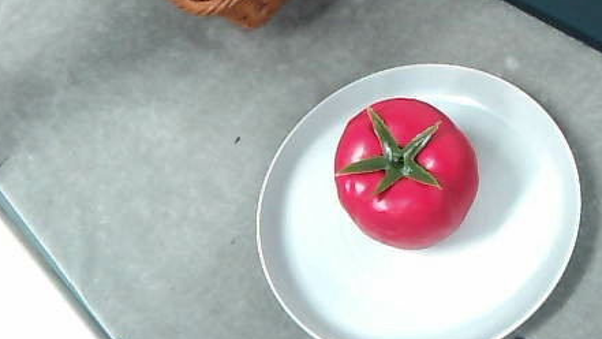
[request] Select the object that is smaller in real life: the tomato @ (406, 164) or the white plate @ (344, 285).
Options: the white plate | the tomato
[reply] the tomato
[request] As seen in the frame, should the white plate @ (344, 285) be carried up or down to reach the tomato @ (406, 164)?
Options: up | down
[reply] up
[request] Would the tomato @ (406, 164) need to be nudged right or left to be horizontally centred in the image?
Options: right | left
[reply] left
